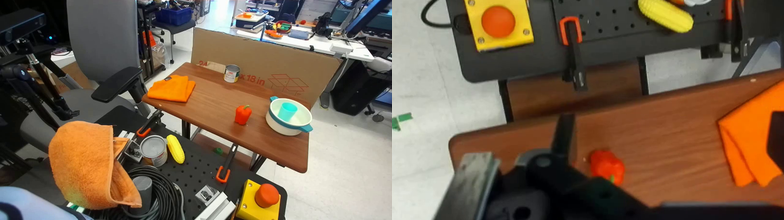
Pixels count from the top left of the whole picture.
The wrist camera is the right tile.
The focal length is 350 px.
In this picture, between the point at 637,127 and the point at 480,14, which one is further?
the point at 637,127

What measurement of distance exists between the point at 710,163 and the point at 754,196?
0.402 ft

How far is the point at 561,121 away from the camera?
0.478 ft

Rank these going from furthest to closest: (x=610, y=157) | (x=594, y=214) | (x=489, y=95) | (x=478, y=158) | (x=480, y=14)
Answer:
(x=489, y=95) → (x=610, y=157) → (x=480, y=14) → (x=478, y=158) → (x=594, y=214)

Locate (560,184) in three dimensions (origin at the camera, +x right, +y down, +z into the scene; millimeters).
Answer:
(-8, 22, 105)

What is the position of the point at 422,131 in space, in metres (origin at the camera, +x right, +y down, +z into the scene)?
(-0.555, 0.071, 1.238)

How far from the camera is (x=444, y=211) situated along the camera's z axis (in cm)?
9.6

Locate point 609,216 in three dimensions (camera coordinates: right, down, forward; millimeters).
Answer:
(5, 25, 85)

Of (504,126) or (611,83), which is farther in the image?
(611,83)

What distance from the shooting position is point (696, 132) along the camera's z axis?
1.945ft

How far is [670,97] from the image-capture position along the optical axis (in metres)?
0.570

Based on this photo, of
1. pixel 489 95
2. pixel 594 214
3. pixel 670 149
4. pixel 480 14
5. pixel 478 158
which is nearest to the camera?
pixel 594 214

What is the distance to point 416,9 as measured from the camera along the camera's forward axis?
1133 mm

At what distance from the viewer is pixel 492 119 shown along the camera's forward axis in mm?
1269

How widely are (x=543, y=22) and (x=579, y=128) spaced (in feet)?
0.558

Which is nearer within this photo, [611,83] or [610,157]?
[610,157]

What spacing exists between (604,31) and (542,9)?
9.7 cm

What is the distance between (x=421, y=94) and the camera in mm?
1205

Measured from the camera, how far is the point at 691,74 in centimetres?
135.6

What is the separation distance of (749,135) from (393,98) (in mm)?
1090

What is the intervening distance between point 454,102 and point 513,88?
262 mm

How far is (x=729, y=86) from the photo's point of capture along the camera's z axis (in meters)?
0.585

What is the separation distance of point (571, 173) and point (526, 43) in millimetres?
442
